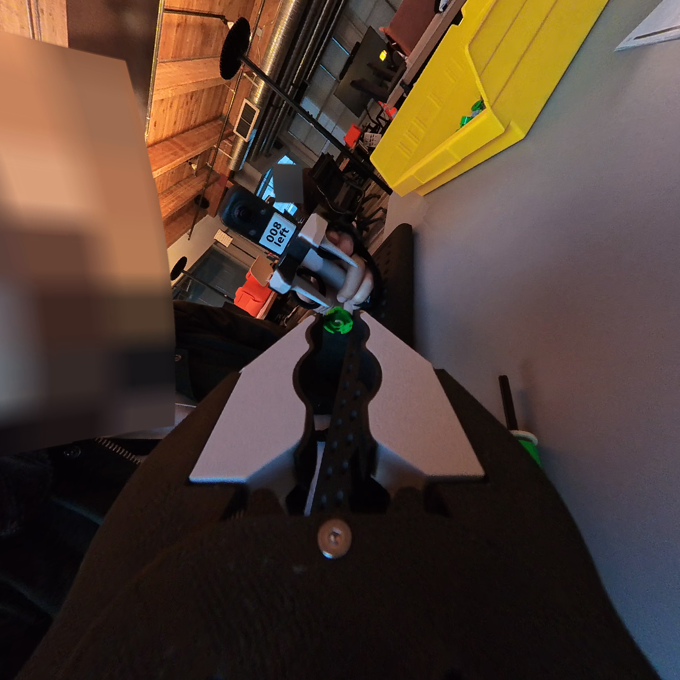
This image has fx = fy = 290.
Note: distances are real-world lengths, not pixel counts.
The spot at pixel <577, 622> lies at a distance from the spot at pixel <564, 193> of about 0.251 metres.
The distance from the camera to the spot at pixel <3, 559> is 0.214 metres.
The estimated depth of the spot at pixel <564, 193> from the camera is 0.203 metres.
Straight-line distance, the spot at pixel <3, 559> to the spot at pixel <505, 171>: 0.539 metres.
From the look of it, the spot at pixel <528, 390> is 0.150 metres from the camera.
